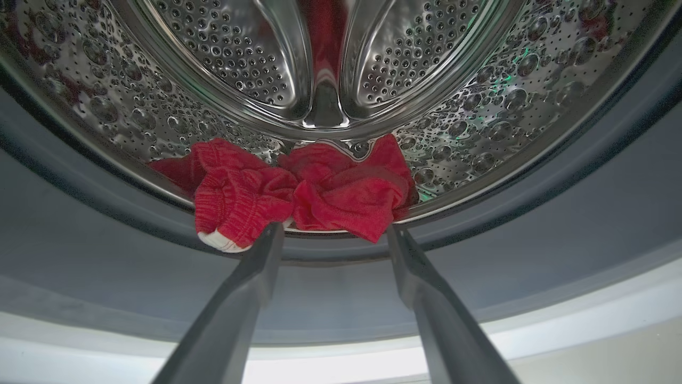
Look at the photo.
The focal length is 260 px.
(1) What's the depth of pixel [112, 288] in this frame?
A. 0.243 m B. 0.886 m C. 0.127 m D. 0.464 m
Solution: C
